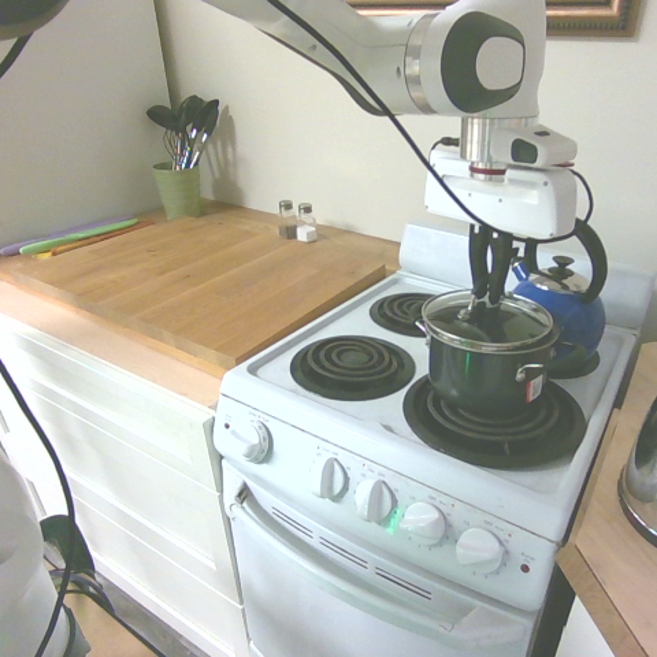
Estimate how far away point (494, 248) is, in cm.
65.1
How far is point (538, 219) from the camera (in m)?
0.584
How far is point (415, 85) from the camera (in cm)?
51.2
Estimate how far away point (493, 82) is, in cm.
50.1
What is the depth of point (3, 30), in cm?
24.3
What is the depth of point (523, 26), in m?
0.527
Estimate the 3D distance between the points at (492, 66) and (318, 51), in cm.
16.3
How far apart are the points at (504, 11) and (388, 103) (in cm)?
13.6
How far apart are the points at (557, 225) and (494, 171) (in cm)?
9.4
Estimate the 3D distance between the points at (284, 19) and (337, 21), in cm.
13.5
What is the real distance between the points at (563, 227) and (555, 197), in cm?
3.5
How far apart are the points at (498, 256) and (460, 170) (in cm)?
11.3
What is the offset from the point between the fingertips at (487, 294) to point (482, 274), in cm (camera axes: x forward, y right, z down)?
-1.6, -1.0, -2.5
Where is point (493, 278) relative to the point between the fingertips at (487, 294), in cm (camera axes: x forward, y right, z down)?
-2.9, 0.1, -1.8
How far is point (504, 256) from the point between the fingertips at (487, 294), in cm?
6.0
